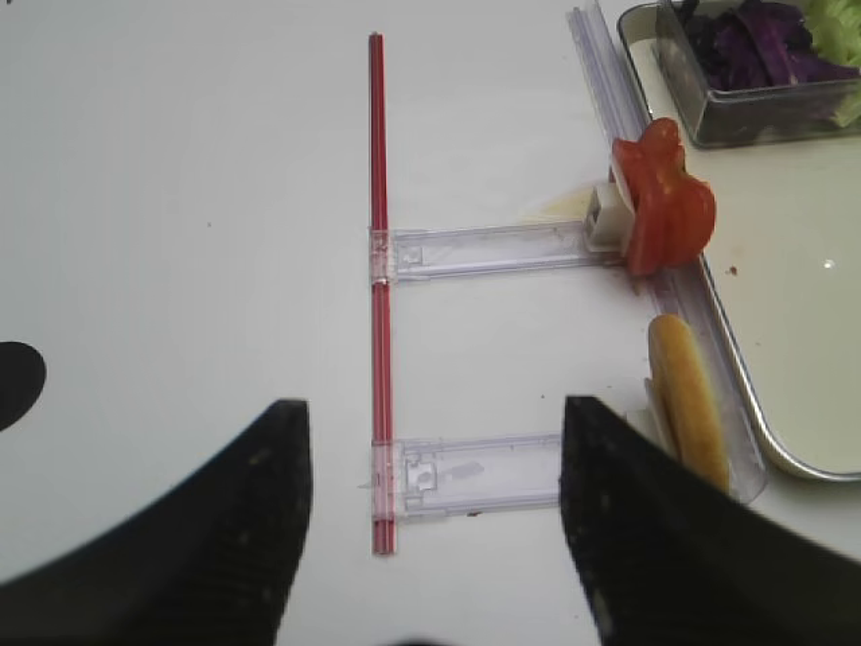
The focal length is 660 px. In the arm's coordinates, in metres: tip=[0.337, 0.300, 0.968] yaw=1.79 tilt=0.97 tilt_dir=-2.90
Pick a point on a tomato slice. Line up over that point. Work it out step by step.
Tomato slice: pixel (677, 209)
Going straight down, the gripper lands at: (447, 620)
Error right in the picture ≈ 0.127 m
Error up in the picture ≈ 0.189 m
Picture right, in the arm's axes = (cos(yaw), sin(yaw)) = (cos(1.79), sin(1.79)) = (-0.217, 0.976)
Picture up, in the arm's axes = (-sin(yaw), cos(yaw)) = (-0.976, -0.217)
Move = error right * picture right + error up * picture up = 0.127 * (-0.217, 0.976) + 0.189 * (-0.976, -0.217) = (-0.212, 0.083) m
New position = tip + move = (0.337, 0.300) + (-0.212, 0.083) = (0.125, 0.383) m
Distance to move = sqrt((-0.212)^2 + 0.083^2) = 0.228 m
Lined up before the move (within 0.02 m)? 0.228 >= 0.02, so no
